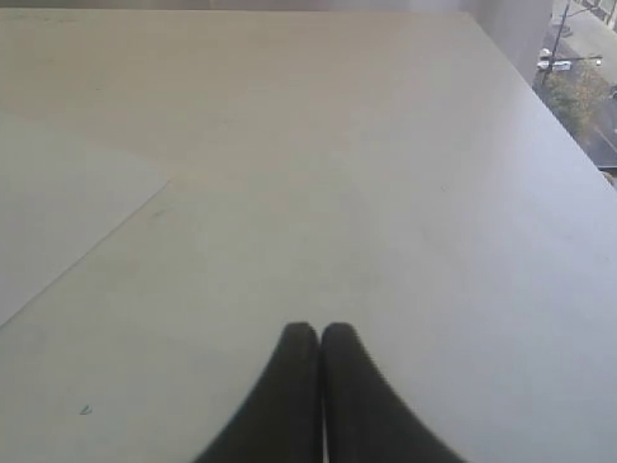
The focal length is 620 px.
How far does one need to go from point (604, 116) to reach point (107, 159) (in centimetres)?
228.9

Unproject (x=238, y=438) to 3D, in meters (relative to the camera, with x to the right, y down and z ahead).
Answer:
(-0.009, 0.026, 0.081)

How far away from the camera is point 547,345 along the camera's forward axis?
33.0cm

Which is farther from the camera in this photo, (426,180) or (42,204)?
(426,180)

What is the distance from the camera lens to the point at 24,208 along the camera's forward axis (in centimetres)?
39.9

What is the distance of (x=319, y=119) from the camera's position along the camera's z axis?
51.1 centimetres

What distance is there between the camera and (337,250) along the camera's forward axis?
1.253 ft

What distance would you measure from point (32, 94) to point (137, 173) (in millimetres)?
156

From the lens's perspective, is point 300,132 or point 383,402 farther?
point 300,132

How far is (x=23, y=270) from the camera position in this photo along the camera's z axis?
35.5 cm

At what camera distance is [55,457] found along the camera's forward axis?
269 mm

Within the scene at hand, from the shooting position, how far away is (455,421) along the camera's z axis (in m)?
0.292

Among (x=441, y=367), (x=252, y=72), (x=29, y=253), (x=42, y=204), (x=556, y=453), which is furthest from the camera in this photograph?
(x=252, y=72)

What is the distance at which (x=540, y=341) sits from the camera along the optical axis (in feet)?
1.090

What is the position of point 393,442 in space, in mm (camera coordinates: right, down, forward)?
(10, 26, 79)

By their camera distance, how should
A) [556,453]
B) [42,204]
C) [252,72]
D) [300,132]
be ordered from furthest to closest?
[252,72]
[300,132]
[42,204]
[556,453]

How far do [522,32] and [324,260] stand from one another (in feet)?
1.932

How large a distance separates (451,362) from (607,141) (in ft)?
7.190

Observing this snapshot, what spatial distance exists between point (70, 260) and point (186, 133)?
0.514ft

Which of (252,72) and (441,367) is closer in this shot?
(441,367)

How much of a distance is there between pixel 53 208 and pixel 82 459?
0.605 ft

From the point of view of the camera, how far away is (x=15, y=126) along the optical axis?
47.8cm

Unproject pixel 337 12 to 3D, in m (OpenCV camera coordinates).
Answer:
(0.034, -0.253, 0.713)
